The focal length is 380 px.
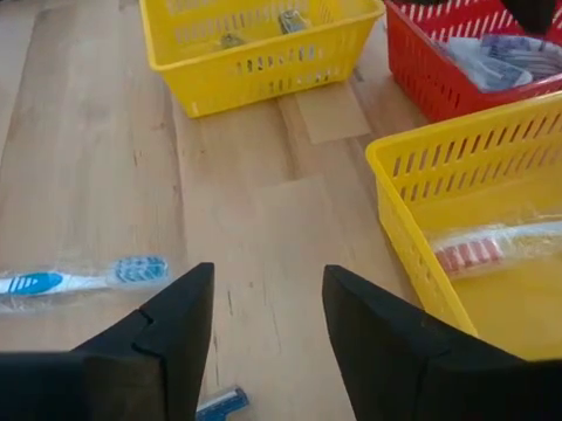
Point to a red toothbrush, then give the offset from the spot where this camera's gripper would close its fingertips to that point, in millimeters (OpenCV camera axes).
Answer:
[525, 239], offset (116, -6, 82)

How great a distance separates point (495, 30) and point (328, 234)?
210 mm

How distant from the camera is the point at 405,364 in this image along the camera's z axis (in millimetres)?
66

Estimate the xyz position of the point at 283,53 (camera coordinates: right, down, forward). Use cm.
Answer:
(0.1, -10.2, 24.9)

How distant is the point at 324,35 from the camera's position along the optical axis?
0.24 metres

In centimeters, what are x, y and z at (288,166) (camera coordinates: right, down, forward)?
(0.4, -2.9, 25.5)

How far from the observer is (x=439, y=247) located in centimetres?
20.4

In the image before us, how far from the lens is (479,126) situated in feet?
0.64

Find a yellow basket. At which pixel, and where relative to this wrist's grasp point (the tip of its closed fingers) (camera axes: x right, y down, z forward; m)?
[419,176], offset (0.074, -0.037, 0.099)

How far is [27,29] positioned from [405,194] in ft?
1.31

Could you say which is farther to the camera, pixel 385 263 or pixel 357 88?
pixel 357 88

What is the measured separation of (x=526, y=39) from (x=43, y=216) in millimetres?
339

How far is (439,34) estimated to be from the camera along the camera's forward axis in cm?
28.5

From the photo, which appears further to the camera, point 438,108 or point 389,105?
point 389,105

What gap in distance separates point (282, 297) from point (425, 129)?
111 mm

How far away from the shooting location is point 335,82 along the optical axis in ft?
0.96

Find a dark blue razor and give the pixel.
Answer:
[219,402]

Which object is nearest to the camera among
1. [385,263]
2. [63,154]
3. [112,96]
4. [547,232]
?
[547,232]

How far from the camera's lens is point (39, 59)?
13.18 inches

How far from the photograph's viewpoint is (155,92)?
30.0cm

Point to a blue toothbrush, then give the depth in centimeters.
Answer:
[33,282], 20.5 centimeters
